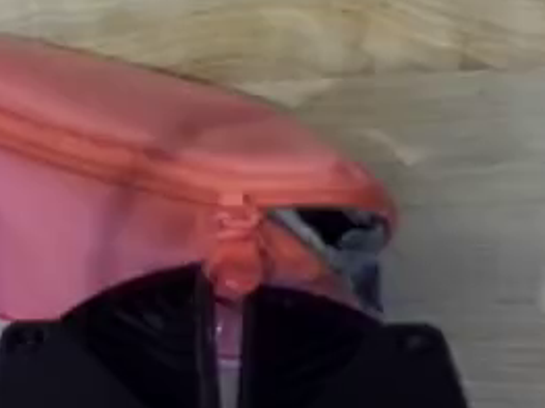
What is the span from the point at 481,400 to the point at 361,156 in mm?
93

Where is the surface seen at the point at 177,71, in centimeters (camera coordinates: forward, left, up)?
(27.0, 3.4, 4.7)

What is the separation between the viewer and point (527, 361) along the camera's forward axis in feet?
0.850

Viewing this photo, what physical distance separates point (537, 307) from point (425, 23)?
0.335ft

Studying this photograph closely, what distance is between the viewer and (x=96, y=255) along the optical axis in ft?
0.702

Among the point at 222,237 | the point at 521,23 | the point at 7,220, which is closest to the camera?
the point at 222,237

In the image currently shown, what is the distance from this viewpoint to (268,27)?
10.51 inches

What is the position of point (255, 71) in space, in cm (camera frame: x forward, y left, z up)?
(26.7, 0.6, 4.6)

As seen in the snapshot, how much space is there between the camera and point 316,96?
0.265 metres

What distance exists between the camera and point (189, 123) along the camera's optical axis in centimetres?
20.7

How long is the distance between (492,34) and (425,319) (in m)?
0.098

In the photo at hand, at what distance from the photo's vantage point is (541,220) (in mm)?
258

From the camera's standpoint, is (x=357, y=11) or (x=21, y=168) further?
(x=357, y=11)

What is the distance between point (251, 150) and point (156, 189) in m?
0.028

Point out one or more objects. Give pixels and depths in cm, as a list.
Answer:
- bag (3, 164): 21.1 cm

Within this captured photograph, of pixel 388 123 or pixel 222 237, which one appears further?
pixel 388 123

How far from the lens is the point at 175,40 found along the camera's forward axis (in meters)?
0.270

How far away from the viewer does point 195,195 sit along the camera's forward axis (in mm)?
199
